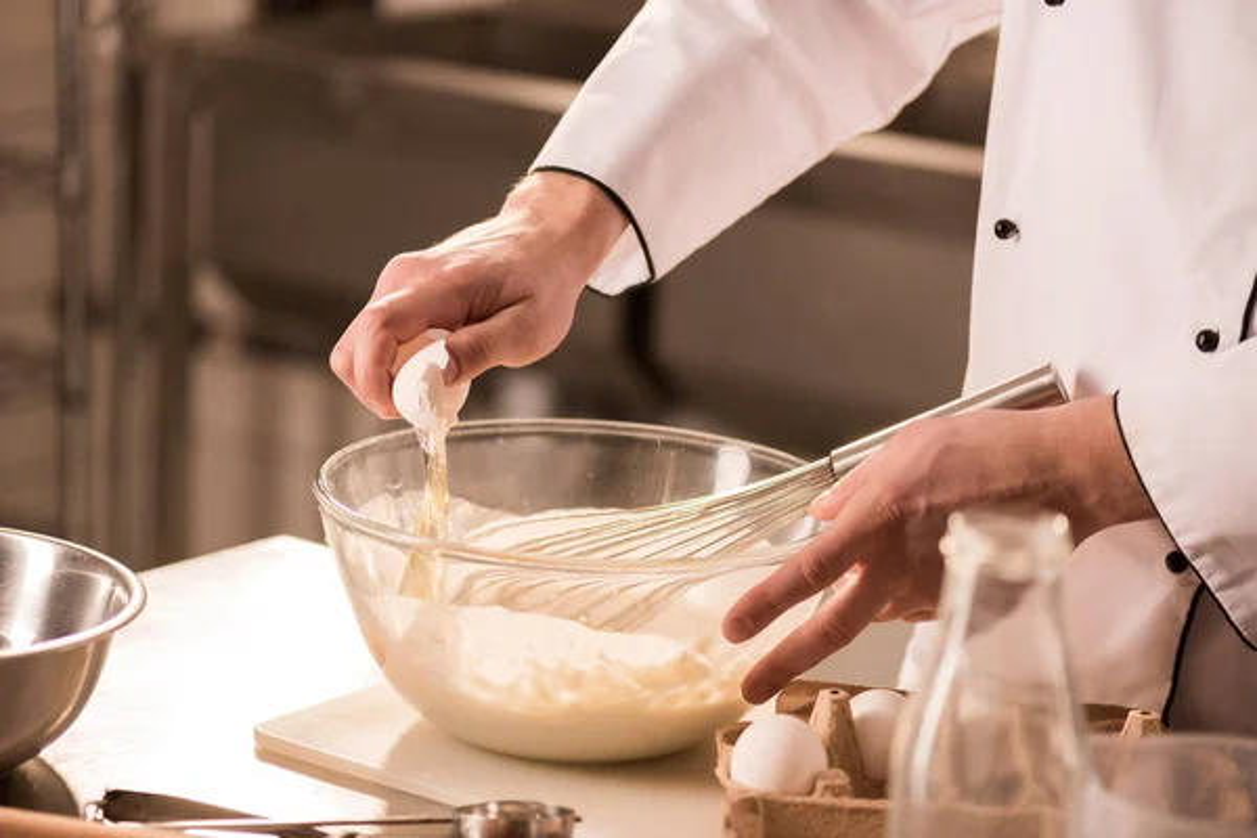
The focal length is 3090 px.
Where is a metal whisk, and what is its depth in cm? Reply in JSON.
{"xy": [692, 528], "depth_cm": 151.2}
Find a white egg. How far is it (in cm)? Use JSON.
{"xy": [778, 755], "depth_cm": 134.8}
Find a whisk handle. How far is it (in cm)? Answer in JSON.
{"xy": [979, 401], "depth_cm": 151.6}
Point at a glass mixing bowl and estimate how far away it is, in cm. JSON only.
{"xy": [549, 608], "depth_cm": 143.9}
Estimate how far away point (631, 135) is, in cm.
177.6
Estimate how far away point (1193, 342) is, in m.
1.601
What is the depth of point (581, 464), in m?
1.645
